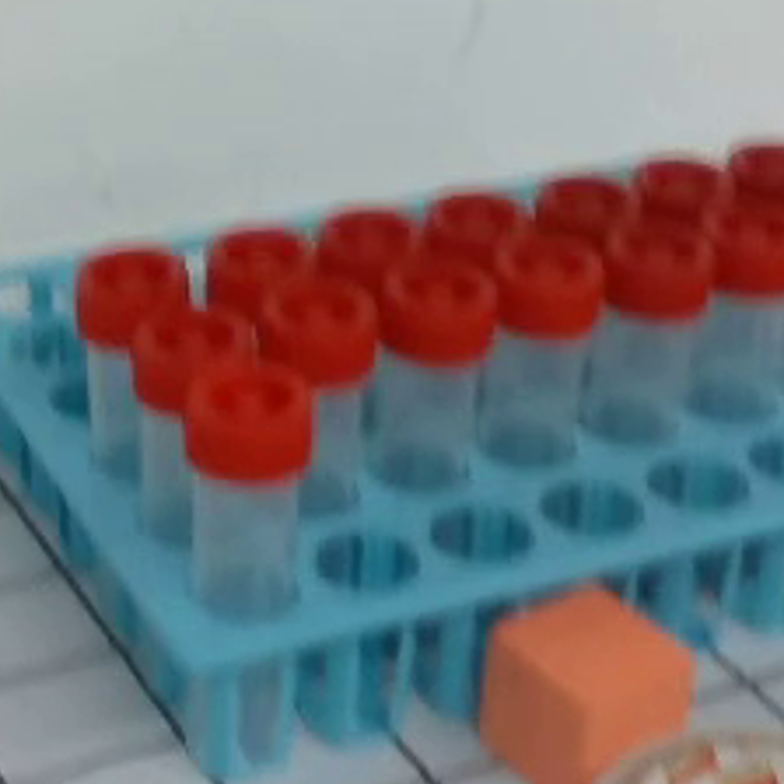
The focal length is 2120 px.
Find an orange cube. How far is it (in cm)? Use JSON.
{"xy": [589, 684], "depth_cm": 49.6}
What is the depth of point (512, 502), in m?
0.536
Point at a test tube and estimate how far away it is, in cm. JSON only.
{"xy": [124, 288], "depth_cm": 51.8}
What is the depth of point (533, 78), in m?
0.796
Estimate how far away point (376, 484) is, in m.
0.539
